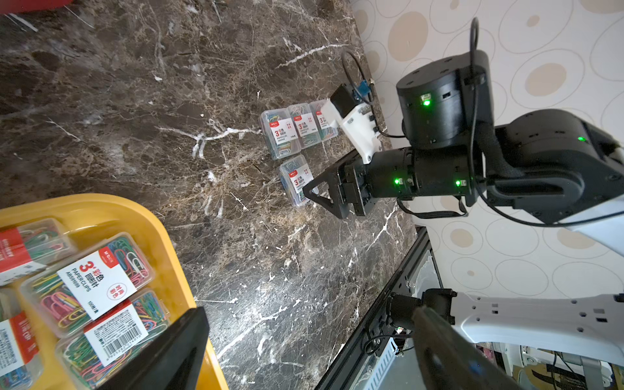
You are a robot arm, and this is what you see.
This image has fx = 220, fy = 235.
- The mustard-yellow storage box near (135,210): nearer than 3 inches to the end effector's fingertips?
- no
